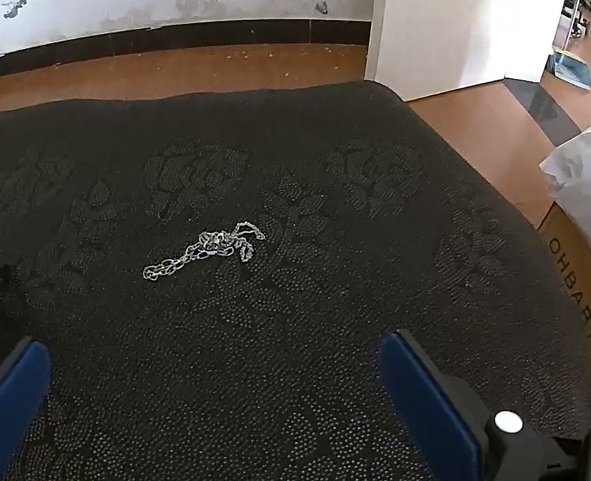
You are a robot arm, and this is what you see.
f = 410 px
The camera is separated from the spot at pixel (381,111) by 428 mm.
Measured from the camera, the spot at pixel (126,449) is 198 mm away.
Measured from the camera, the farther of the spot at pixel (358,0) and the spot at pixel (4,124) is the spot at pixel (358,0).
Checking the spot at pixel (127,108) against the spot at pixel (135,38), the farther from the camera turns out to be the spot at pixel (135,38).
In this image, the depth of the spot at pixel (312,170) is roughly 356 mm.
